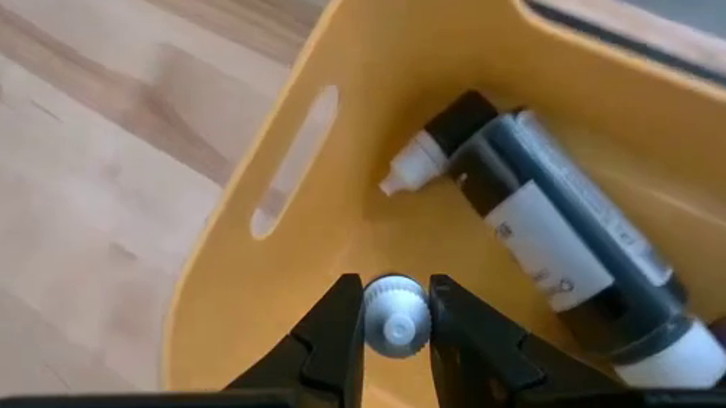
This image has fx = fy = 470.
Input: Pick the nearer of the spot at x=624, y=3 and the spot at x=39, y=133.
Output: The spot at x=624, y=3
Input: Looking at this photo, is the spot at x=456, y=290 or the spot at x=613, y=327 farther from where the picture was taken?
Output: The spot at x=613, y=327
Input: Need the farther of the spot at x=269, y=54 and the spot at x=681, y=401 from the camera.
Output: The spot at x=269, y=54
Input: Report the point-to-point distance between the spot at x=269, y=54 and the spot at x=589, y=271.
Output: 15.3cm
